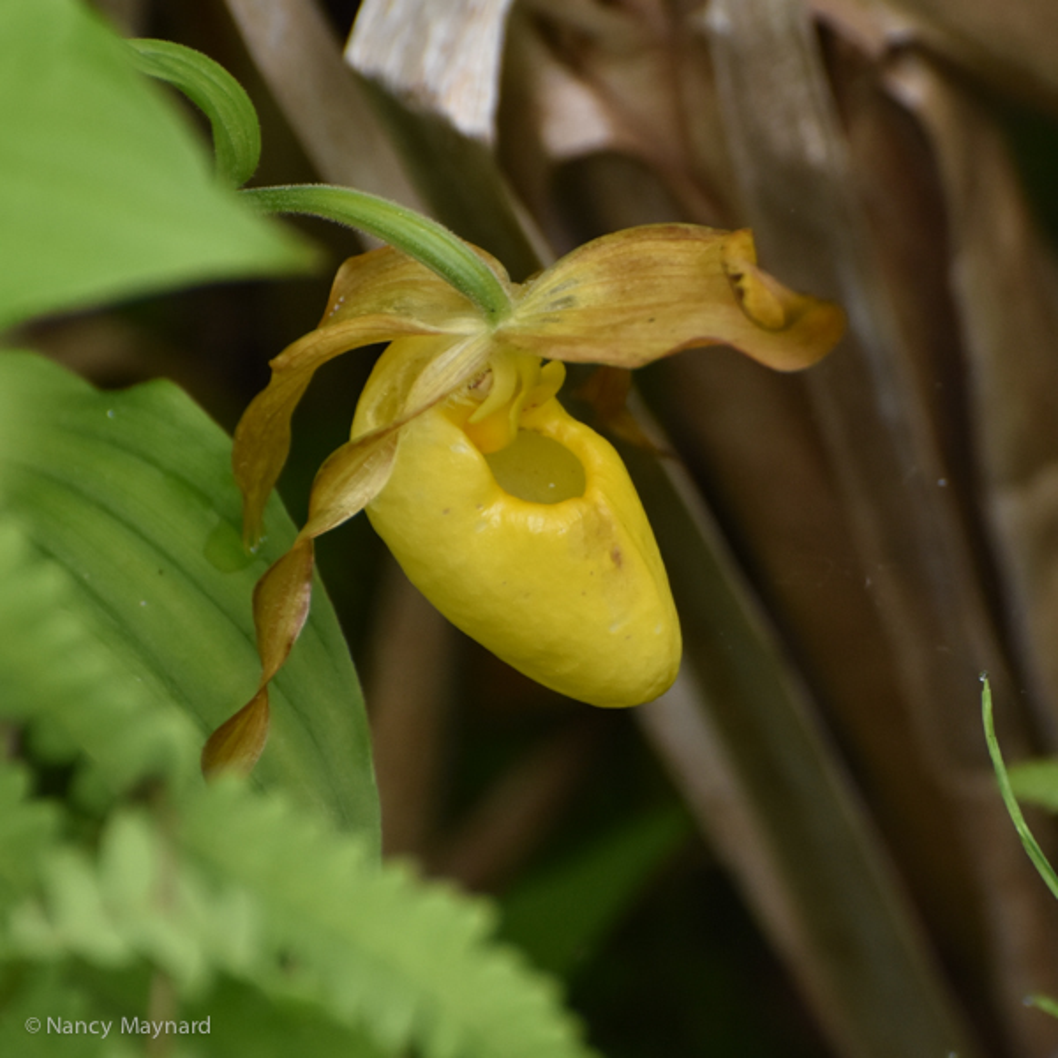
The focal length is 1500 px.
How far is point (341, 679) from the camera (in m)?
0.134
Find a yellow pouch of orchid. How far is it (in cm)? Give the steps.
Pixel: (526, 533)
Edge pixels: (385, 353), (656, 695)
Size in the image = √((656 - 385)² + (695 - 353)²) = 436 px
Real size ≈ 3.9 cm
Distance = focal length · real size / size in the image = 1500 · 3.9 / 436 = 13.4 cm
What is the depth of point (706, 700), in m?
0.191
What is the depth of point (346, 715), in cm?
13.2
